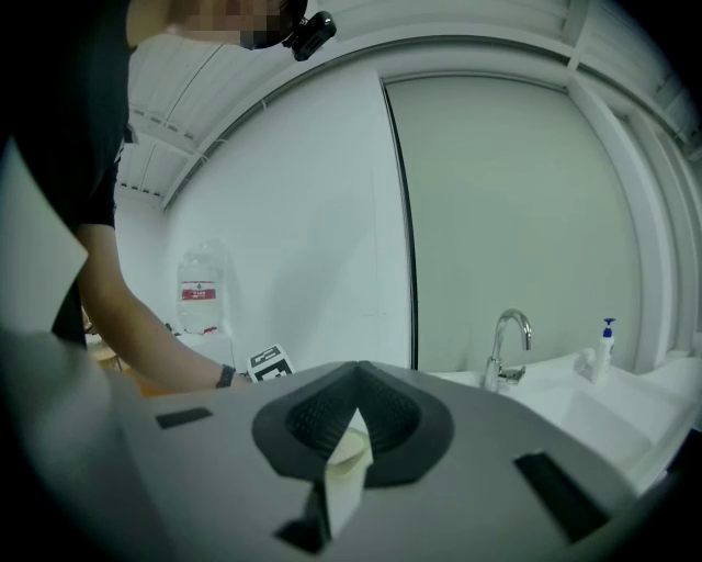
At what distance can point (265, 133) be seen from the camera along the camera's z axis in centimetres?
89.8

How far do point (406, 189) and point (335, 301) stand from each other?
1.914 feet

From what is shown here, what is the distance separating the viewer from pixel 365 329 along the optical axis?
553 mm

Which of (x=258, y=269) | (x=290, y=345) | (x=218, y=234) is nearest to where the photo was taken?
(x=290, y=345)

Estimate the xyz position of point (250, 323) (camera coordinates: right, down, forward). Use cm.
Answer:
(-53.9, 23.5, 77.0)

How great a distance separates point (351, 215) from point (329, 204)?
0.381ft

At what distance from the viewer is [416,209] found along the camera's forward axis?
662 millimetres

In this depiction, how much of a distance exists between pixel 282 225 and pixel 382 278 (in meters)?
0.52

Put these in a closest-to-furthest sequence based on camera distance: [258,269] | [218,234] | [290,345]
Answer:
[290,345], [258,269], [218,234]

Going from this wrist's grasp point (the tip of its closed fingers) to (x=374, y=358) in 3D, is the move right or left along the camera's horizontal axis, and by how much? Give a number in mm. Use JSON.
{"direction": "right", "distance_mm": 78}

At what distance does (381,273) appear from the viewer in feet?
1.79

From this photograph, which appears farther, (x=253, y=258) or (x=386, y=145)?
(x=253, y=258)

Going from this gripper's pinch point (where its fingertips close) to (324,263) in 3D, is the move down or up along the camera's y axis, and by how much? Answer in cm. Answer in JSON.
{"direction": "up", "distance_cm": 10.8}

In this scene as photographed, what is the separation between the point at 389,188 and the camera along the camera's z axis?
0.55m

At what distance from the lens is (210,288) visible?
78.1 cm

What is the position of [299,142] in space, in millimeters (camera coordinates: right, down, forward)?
(-298, -755, 744)

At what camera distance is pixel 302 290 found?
65.5 centimetres

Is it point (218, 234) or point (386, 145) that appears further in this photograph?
point (218, 234)

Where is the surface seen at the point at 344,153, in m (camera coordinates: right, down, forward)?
(-0.039, -0.552, 0.629)

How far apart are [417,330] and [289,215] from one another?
2.466ft

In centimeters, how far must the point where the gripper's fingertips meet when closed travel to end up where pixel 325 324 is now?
52.7

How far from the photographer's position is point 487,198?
1.830 feet

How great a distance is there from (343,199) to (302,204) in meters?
0.21

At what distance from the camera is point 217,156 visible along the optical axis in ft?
4.01

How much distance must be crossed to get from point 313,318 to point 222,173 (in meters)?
1.53

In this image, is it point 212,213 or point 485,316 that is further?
point 212,213

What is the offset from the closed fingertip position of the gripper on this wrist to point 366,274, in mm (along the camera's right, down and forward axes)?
(52, -64, 456)
